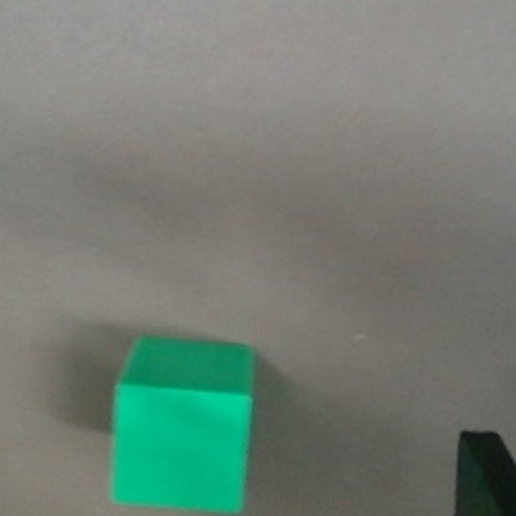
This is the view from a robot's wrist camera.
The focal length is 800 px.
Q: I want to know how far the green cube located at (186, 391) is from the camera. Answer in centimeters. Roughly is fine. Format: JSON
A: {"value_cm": 20}
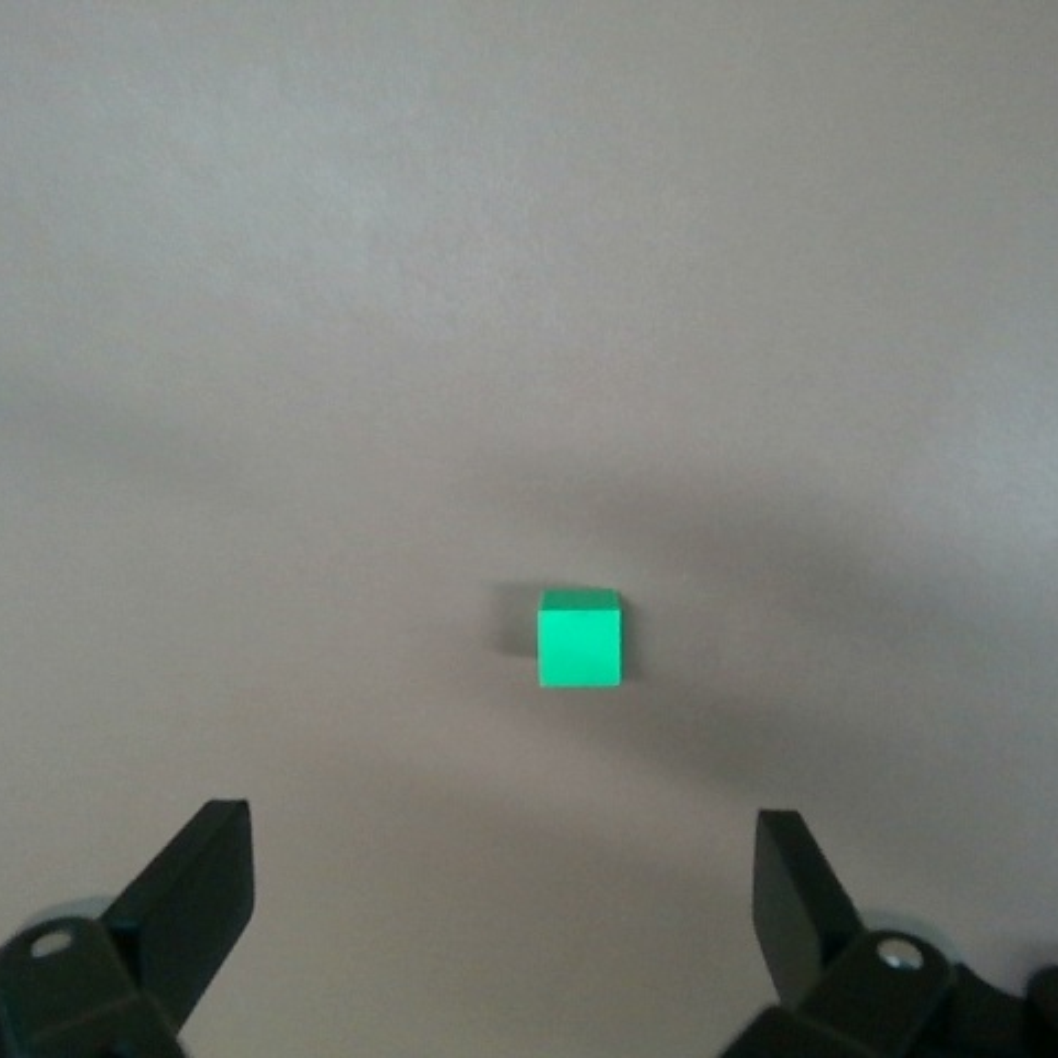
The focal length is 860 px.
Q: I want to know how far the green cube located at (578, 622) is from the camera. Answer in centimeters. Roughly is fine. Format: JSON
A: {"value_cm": 36}
